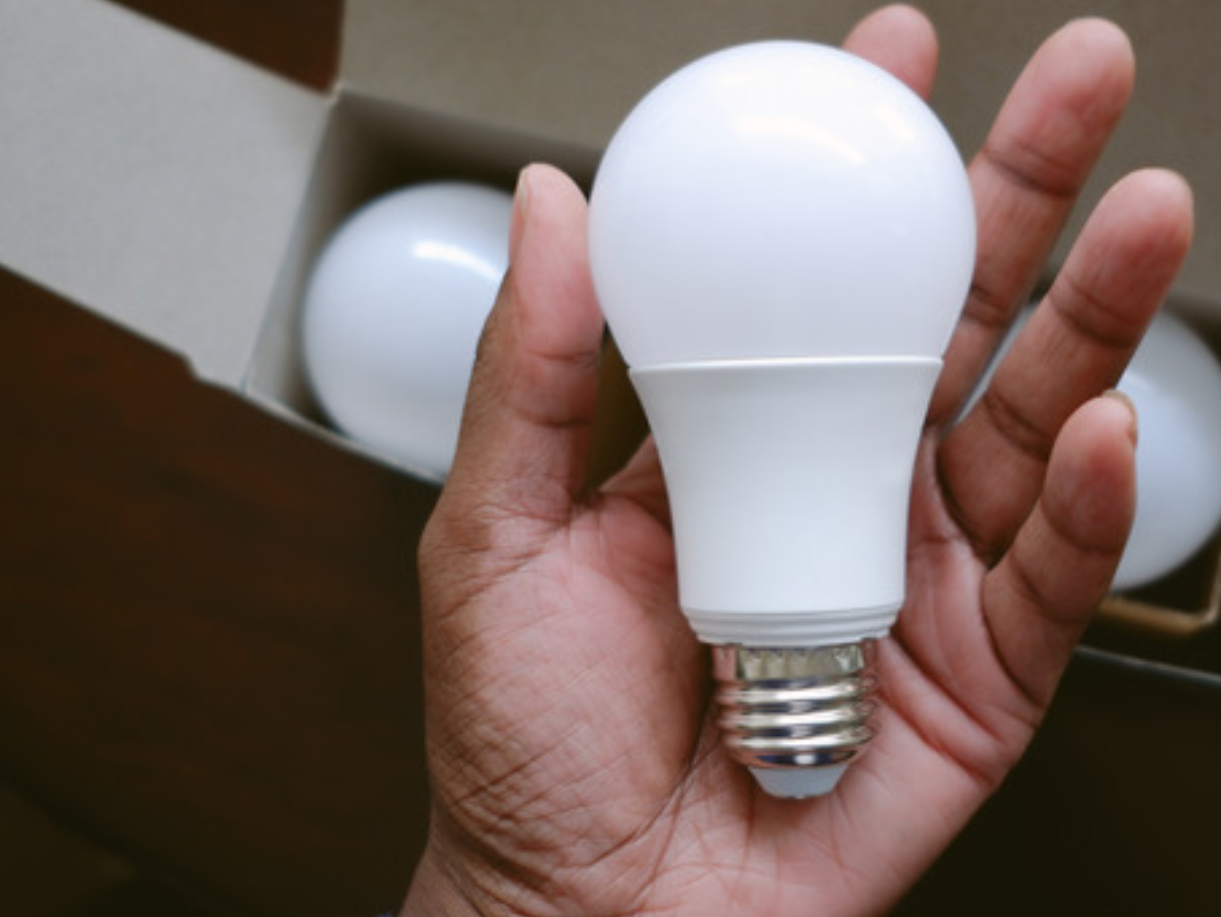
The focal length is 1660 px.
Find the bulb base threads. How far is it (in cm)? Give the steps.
Pixel: (794, 711)
Opposite edges: (716, 697), (872, 730)
Size in pixels = sqrt((872 - 716)^2 + (730 - 697)^2) = 159 px
Physical size ≈ 2.5 cm
Depth = focal length * physical size / size in pixels = 1660 * 2.5 / 159 = 26.1 cm
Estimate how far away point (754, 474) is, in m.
0.26
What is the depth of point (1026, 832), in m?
0.34
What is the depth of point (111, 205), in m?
0.33
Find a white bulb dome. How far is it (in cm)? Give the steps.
Pixel: (781, 213)
Opposite edges: (593, 219), (972, 208)
Size in pixels = sqrt((972 - 593)^2 + (219 - 208)^2) = 379 px
Physical size ≈ 5.6 cm
Depth = focal length * physical size / size in pixels = 1660 * 5.6 / 379 = 24.5 cm
